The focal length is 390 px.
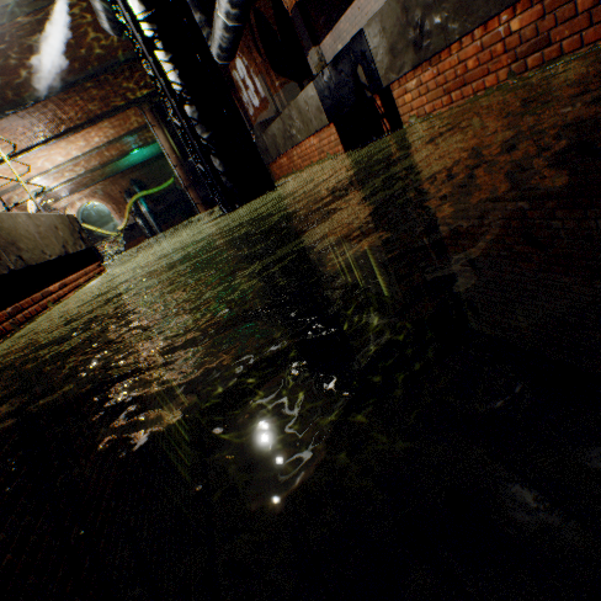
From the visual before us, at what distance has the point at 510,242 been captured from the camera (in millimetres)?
4313

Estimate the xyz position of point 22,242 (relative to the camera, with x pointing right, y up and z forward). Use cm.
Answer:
(-327, 68, 471)

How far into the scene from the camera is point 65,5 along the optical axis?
10.1 meters

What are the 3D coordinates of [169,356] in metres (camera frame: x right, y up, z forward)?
(-5.11, -2.22, 15.38)

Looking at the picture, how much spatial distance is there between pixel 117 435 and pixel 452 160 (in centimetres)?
487

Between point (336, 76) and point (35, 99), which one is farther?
point (35, 99)

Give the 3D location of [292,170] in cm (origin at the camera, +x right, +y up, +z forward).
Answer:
(-19, 323, 999)

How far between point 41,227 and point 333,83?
465 cm

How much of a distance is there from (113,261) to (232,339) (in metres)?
26.0

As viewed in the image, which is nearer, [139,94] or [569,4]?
[569,4]

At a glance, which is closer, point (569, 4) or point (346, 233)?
point (569, 4)

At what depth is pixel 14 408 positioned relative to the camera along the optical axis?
118 inches

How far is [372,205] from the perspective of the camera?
6.92 metres

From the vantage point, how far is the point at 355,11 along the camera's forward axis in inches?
331

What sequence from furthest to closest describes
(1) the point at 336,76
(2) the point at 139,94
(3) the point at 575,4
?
(2) the point at 139,94
(1) the point at 336,76
(3) the point at 575,4

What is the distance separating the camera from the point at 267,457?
629cm

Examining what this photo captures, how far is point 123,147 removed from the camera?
86.4 feet

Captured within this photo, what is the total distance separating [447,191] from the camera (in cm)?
487

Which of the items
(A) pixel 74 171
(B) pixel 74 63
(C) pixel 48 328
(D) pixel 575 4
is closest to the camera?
(D) pixel 575 4

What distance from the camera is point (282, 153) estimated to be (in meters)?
9.81

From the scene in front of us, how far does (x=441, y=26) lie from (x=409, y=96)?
984mm

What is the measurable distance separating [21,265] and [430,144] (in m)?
4.81

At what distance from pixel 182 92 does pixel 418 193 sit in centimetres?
343
